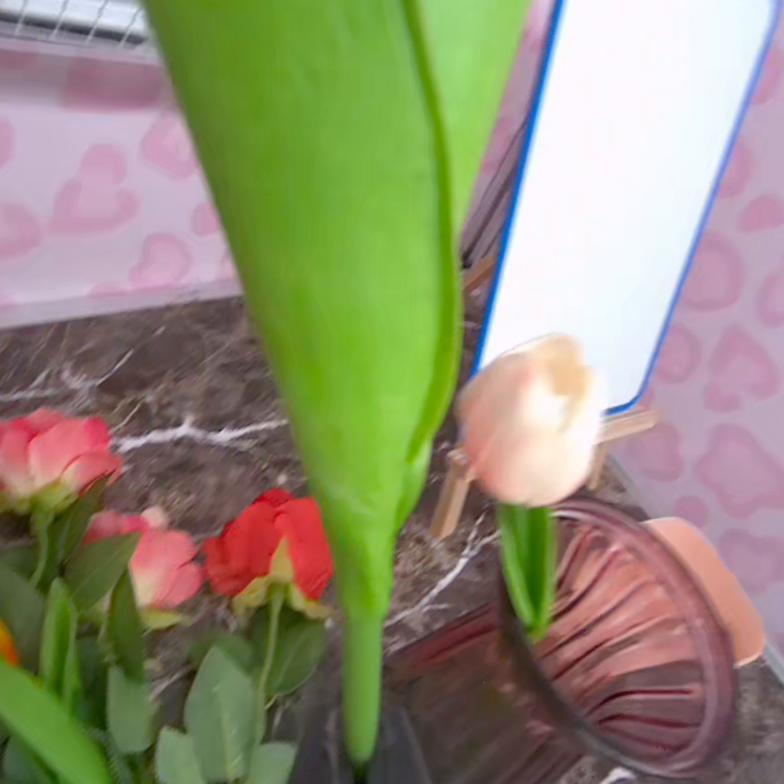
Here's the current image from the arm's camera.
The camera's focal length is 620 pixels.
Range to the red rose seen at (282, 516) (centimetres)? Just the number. 38.4
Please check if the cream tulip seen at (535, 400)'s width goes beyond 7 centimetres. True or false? False
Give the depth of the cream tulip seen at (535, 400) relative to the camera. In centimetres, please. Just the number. 14.8
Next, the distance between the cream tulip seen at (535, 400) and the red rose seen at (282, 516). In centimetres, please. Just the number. 26.3
